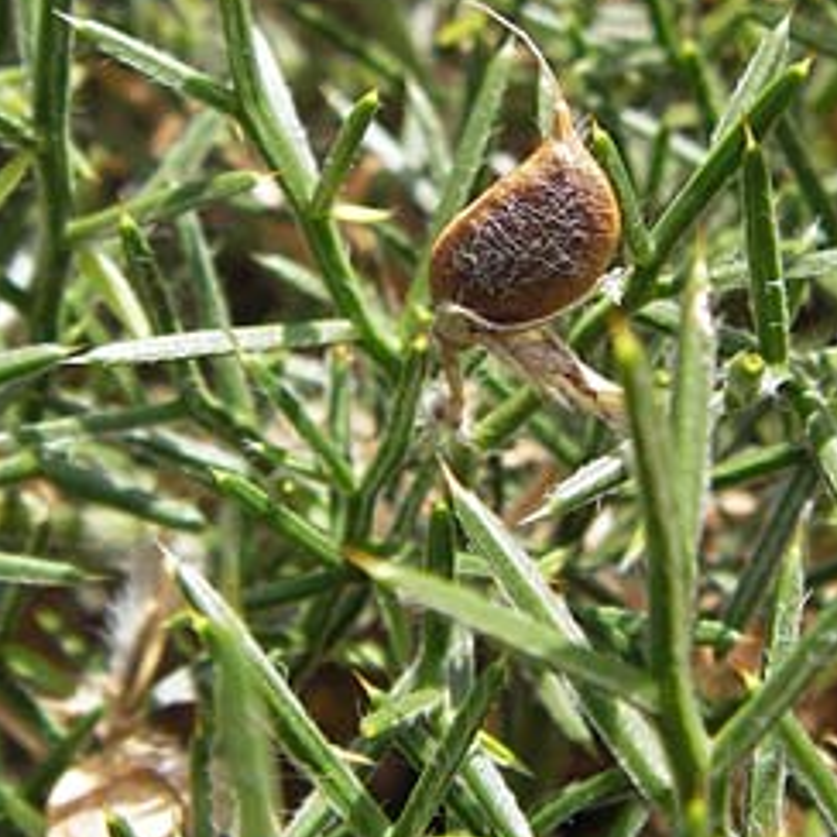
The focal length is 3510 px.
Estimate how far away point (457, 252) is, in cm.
19.1
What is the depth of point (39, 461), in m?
0.21
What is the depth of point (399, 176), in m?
0.25
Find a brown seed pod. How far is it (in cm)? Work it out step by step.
Pixel: (529, 231)
Endpoints: (478, 320), (581, 142)
Apparent span = √((581 - 478)² + (320 - 142)²) = 206 px
Physical span ≈ 1.1 cm
Depth = focal length · physical span / apparent span = 3510 · 1.1 / 206 = 18.7 cm
